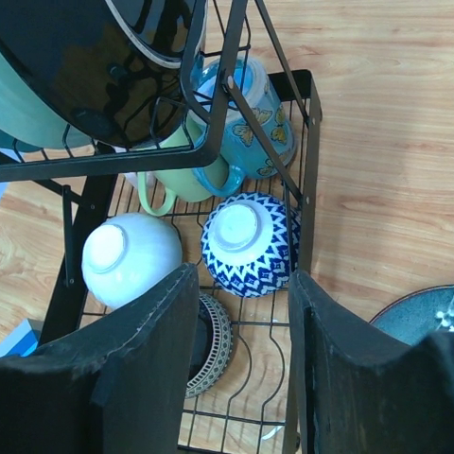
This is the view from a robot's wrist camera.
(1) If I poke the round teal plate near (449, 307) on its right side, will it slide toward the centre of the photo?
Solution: yes
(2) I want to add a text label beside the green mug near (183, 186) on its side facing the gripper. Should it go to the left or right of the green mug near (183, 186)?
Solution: right
